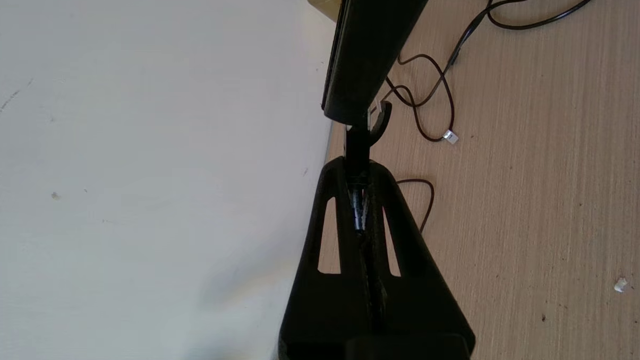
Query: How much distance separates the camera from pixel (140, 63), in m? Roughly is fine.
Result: 0.40 m, roughly.
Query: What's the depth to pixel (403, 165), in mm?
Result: Looks like 473 mm.
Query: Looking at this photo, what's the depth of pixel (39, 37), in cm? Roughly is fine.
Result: 34 cm, roughly.
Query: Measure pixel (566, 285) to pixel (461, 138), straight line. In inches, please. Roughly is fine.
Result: Somewhere around 8 in.
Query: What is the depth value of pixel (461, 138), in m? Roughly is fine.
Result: It's about 0.42 m away.
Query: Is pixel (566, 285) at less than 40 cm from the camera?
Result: yes
